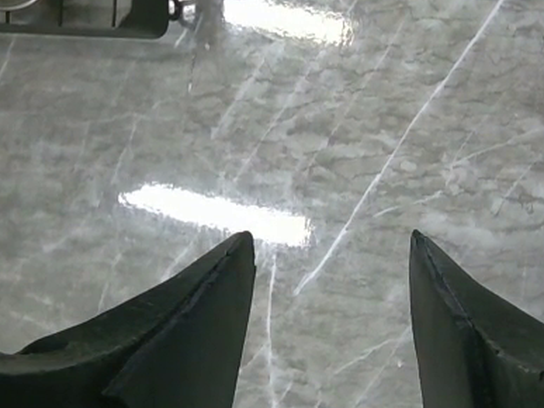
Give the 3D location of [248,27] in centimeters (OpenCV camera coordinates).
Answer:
(-1.5, -11.4, 35.6)

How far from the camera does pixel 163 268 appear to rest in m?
0.400

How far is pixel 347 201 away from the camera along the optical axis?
0.360 meters

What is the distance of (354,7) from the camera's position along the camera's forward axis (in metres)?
0.338

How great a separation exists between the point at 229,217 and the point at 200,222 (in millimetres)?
21

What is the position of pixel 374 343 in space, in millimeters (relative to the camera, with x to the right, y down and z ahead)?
(70, 94, 372)

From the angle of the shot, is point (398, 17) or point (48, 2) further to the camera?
point (48, 2)

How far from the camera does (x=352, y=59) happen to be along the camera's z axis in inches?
13.52

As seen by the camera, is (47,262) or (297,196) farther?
(47,262)

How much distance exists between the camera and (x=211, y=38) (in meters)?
0.364

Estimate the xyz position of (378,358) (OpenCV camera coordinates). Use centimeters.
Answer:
(7.3, 10.4, 37.3)

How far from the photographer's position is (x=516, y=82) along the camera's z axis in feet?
1.052

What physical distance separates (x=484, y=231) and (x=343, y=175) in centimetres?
9.7

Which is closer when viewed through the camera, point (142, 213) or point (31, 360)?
point (31, 360)

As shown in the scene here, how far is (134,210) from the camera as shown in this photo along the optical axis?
39.8 centimetres

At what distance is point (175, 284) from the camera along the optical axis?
110 millimetres

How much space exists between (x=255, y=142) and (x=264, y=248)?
71mm

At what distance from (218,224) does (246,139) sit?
0.200ft

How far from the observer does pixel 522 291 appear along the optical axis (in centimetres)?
34.2

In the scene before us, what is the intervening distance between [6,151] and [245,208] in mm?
177

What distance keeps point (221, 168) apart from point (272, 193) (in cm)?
3.8

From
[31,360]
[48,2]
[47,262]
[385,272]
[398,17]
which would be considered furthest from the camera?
[47,262]

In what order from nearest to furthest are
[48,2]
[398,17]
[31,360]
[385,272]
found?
[31,360]
[398,17]
[385,272]
[48,2]
